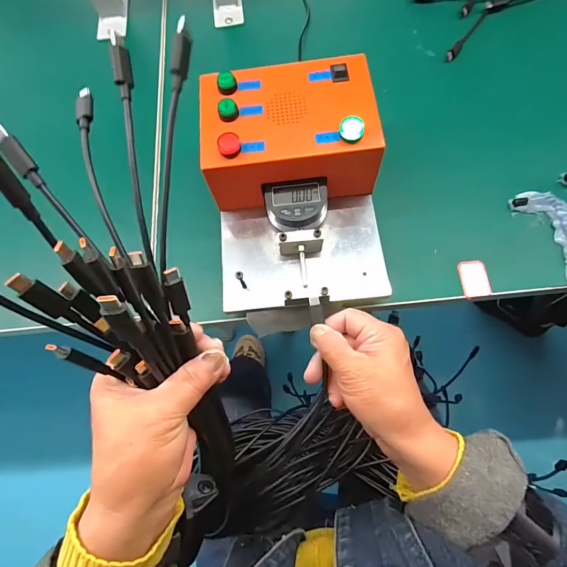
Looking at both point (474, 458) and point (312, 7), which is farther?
point (312, 7)

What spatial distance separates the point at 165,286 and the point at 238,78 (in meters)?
0.218

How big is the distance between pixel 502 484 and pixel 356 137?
0.266 metres

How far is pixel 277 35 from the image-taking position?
1.476 ft

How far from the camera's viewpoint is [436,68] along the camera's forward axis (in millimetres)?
422

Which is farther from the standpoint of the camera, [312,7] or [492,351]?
[492,351]

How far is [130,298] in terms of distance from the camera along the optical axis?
170mm

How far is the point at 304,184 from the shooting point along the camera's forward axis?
311 mm

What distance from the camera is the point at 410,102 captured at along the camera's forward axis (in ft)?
1.359

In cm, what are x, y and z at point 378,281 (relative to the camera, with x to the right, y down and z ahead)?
(8.5, -0.2, 30.7)

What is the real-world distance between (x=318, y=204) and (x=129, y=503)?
0.245 meters

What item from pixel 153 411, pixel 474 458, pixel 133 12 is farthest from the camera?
pixel 133 12

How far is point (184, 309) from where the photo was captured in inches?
7.93

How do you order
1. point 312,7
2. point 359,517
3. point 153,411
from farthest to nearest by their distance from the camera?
point 312,7 > point 359,517 > point 153,411

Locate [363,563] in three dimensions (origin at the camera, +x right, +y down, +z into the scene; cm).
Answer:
(5.0, 17.5, 21.6)

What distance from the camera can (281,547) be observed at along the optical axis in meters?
0.260

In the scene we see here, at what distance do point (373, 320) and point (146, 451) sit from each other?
0.177m

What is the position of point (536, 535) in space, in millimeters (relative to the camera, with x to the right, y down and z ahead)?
(163, 162, 222)

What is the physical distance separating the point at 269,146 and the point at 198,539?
0.317 meters

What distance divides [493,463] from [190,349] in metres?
0.216

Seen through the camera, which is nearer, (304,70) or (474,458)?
(474,458)

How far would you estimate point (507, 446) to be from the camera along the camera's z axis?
24.3 cm

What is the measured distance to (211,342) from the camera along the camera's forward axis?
0.220m
